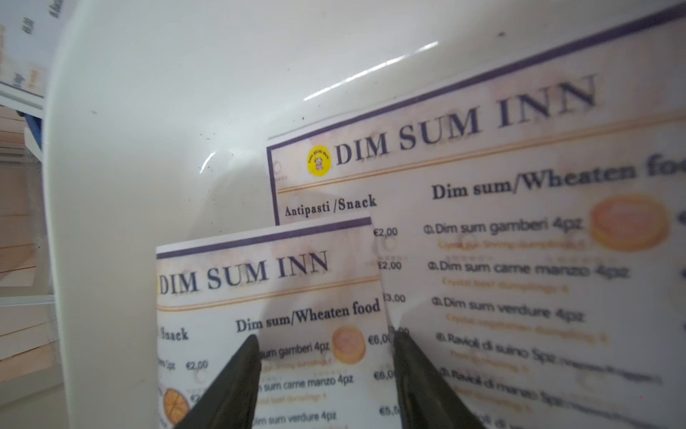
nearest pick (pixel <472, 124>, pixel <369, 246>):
pixel <472, 124>
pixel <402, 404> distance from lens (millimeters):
87
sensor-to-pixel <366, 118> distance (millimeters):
90
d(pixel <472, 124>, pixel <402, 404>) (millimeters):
93
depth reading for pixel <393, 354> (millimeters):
93
